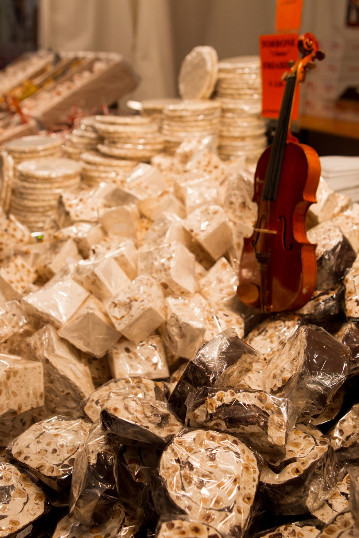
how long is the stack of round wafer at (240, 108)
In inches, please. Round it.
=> 5
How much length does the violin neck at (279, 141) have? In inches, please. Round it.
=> 4
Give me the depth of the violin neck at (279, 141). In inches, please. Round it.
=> 21
